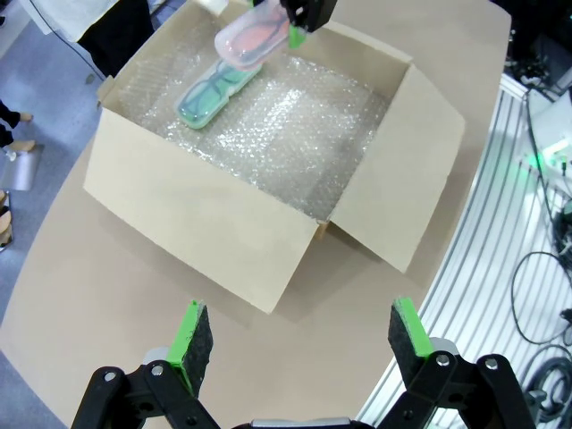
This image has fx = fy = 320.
Input: Find the distance between the box located at (206, 215) and the camera. (Unit: centimeters)
Output: 37.3 centimeters
Input: What's the depth to the point at (98, 221), in centimeters?
Output: 45.9 centimeters
Input: How far is it from the box located at (206, 215) over to the point at (304, 340), in centimeters?
Output: 20.4 centimeters
Input: Next, the distance between the point at (165, 93) and the point at (74, 224). (Unit: centimeters)
Output: 26.5 centimeters
Input: Is it more than 83 centimeters from the camera to the point at (74, 224)? Answer yes or no.
Output: No
Input: How far from the camera would you say the point at (199, 132) is, in centimeters?
Output: 46.7 centimeters
